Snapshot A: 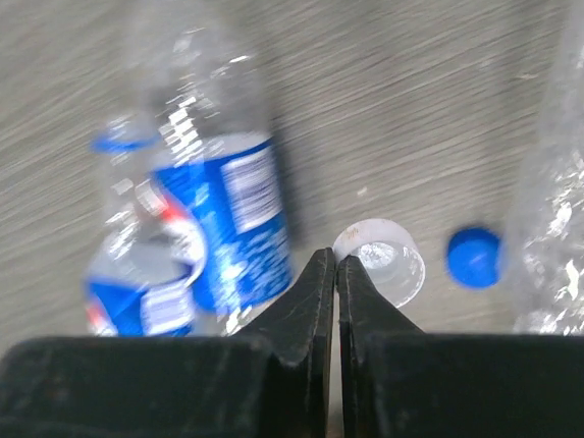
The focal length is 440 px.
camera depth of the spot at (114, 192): 24.0 cm
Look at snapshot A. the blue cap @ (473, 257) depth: 21.2 cm
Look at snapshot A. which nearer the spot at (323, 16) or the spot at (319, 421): The spot at (319, 421)
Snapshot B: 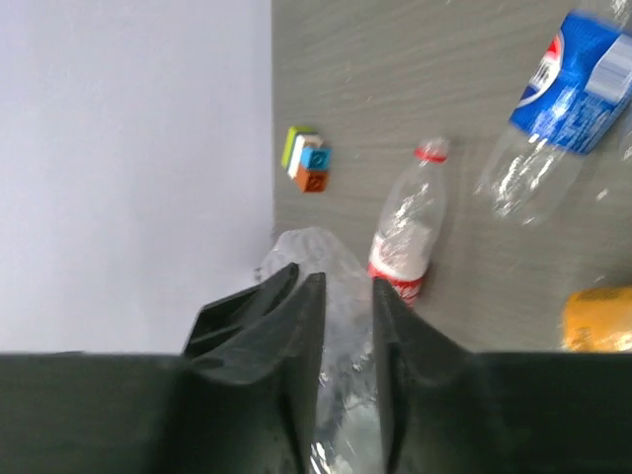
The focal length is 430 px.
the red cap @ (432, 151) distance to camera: 38.5 cm
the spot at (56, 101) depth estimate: 68.9 cm
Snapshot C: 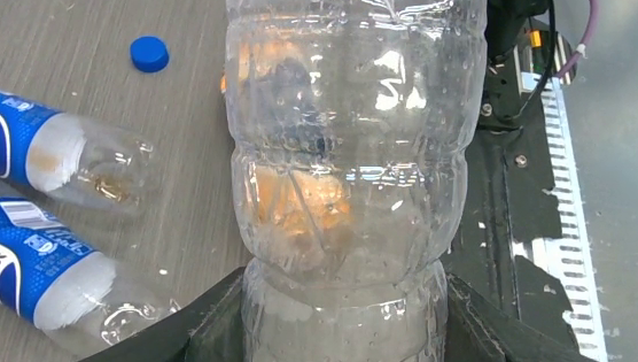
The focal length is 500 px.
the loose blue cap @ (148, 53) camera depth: 43.1 cm
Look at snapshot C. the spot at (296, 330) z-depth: 11.0 cm
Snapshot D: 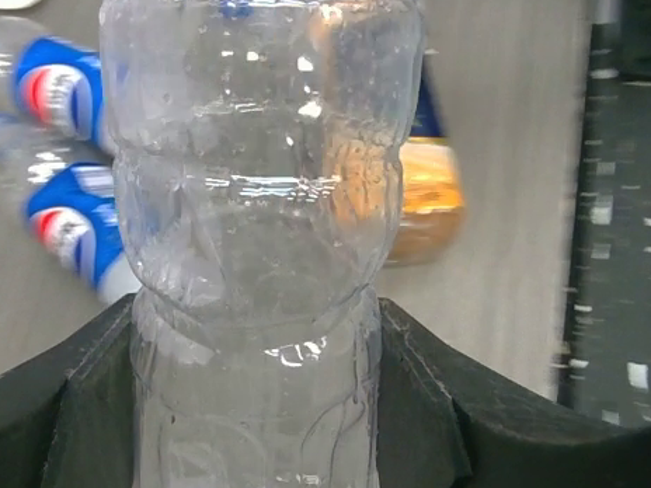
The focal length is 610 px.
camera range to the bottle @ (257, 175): 10.4 cm
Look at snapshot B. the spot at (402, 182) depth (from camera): 41.6 cm
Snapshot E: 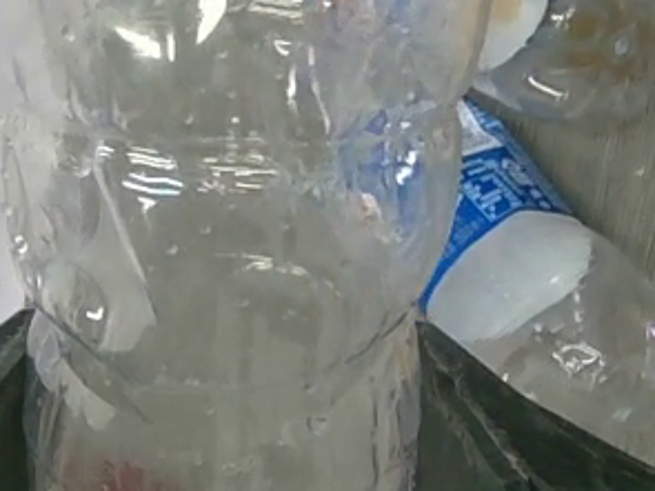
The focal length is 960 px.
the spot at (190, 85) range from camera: 10.3 cm
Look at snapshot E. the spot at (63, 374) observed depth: 11.4 cm
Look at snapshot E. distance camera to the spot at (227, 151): 10.5 cm
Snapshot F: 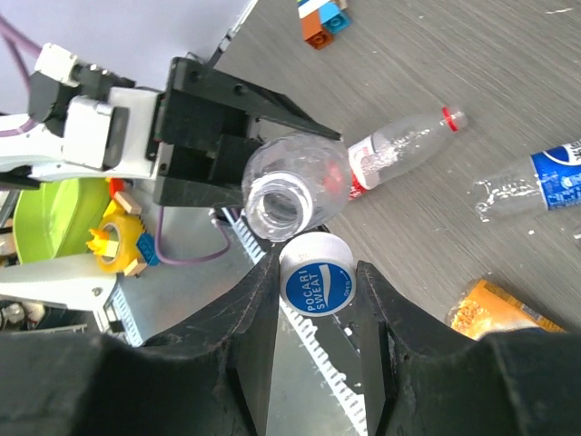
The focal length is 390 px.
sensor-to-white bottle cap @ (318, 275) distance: 13.9 cm
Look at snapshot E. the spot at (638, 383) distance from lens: 27.7 cm
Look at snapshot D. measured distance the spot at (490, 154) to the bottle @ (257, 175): 30.6 cm
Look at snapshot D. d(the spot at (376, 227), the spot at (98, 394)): 5.7 cm
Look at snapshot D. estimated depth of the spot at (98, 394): 9.8 cm
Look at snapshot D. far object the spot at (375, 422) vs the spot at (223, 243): The spot at (375, 422)
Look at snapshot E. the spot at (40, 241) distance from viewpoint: 11.0 cm
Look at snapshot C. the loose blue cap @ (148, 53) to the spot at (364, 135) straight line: 37.5 cm
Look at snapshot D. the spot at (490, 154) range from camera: 38.5 cm
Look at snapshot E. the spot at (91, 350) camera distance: 11.1 cm
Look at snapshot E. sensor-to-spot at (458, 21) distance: 11.5 cm
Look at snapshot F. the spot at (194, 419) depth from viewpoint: 5.4 cm
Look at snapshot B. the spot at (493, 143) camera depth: 37.1 cm
